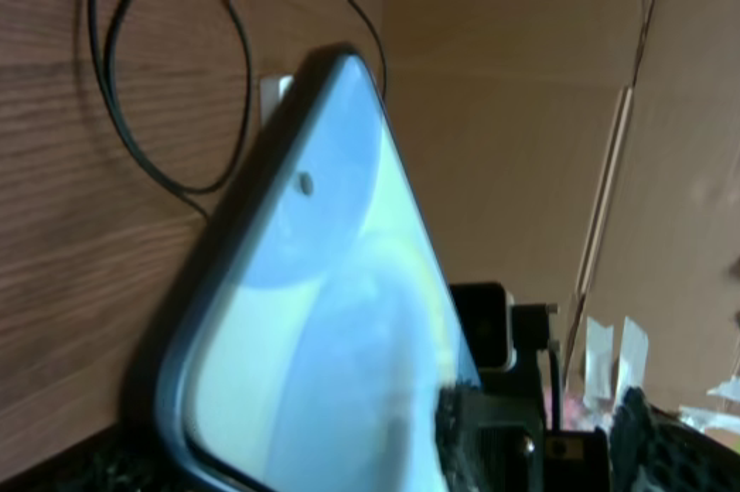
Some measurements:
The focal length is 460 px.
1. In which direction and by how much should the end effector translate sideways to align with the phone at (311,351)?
0.6 in to the left
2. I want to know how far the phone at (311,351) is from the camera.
2.9 in
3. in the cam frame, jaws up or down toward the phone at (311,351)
up
